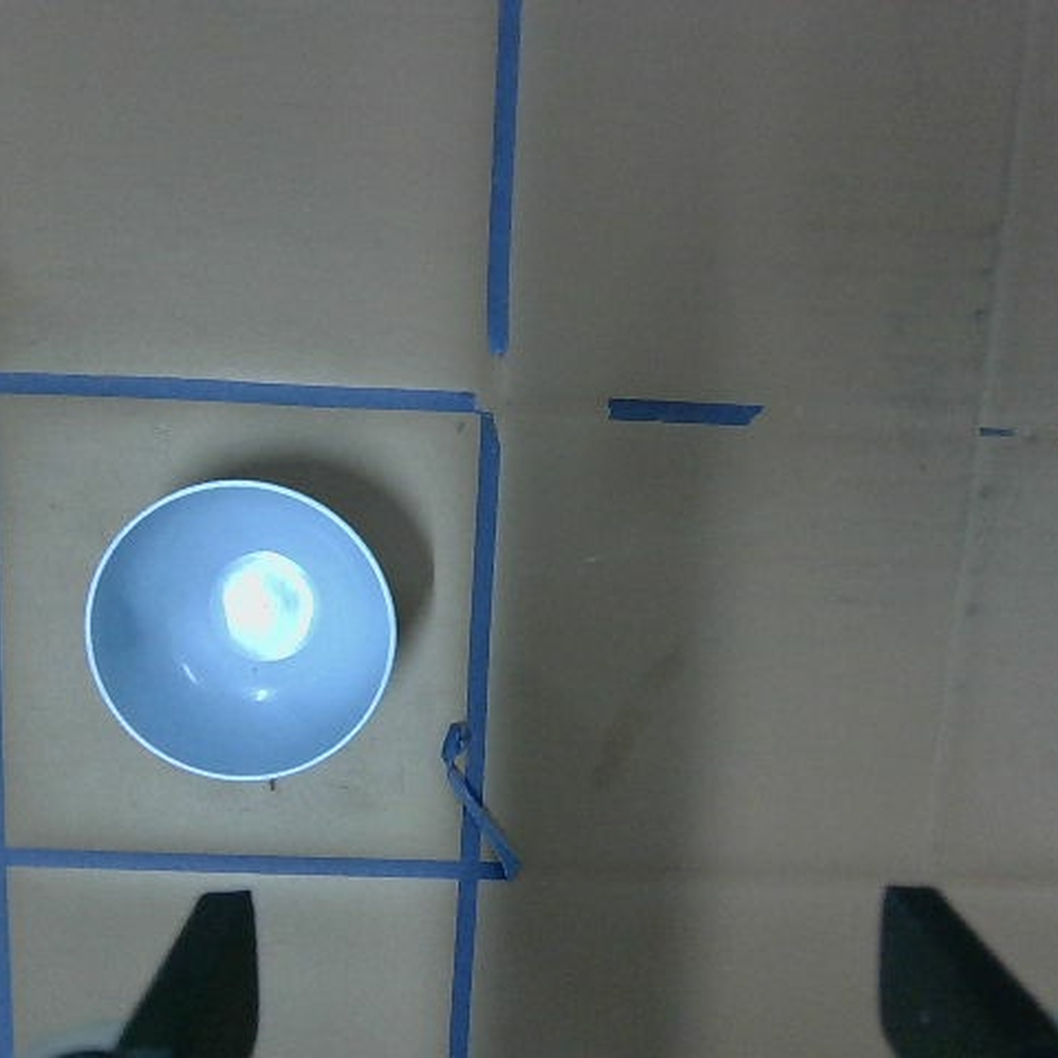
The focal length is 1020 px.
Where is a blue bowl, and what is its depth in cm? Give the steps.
Location: (241, 629)
Edge pixels: (87, 630), (395, 630)
Apparent span = 395 - 87 = 308 px
Physical span ≈ 13.6 cm
Depth = focal length * physical span / apparent span = 1020 * 13.6 / 308 = 45.0 cm
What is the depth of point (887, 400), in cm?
48.6
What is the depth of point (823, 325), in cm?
48.0
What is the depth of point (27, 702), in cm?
50.2
